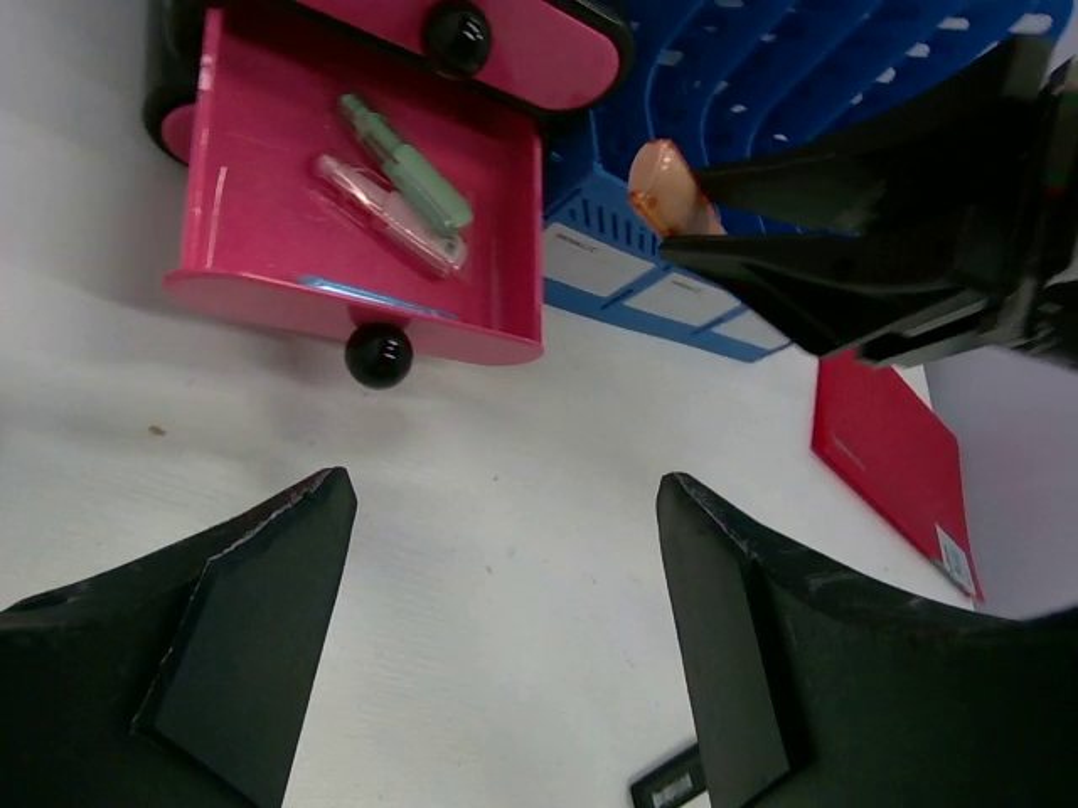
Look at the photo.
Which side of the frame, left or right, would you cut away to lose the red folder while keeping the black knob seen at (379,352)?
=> right
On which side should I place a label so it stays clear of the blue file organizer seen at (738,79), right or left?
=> left
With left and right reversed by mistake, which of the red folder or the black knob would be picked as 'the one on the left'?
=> the red folder
